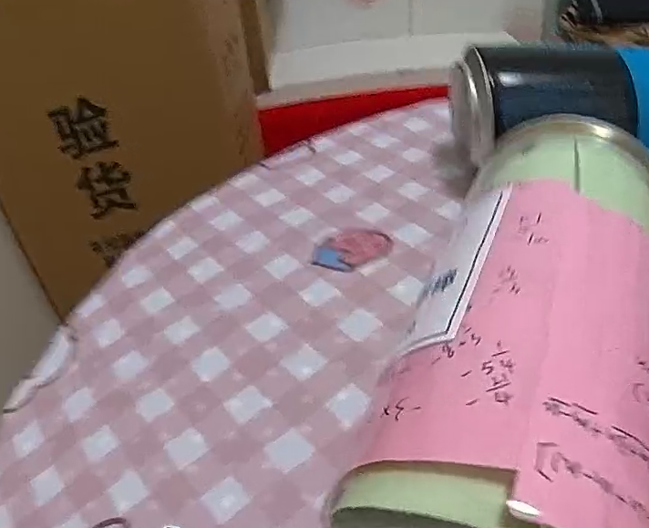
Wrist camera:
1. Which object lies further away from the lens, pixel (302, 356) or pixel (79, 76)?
Pixel (79, 76)
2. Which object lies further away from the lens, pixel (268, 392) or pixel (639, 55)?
Pixel (639, 55)
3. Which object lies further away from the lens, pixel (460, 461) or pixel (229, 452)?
Pixel (229, 452)
